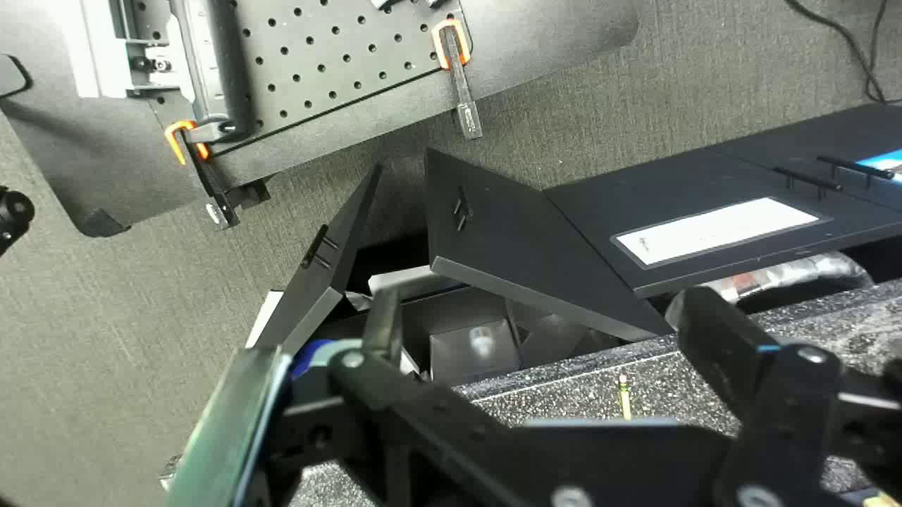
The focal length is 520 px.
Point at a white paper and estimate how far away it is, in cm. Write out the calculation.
Location: (712, 229)
Edges: (630, 252), (794, 208)
Size in pixels = √((794 - 630)² + (252 - 208)²) = 170 px
Physical size ≈ 26.9 cm
Distance = focal length × physical size / size in pixels = 520 × 26.9 / 170 = 82.3 cm
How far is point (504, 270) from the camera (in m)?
0.67
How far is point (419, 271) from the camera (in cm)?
134.1
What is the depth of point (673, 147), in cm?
133.6
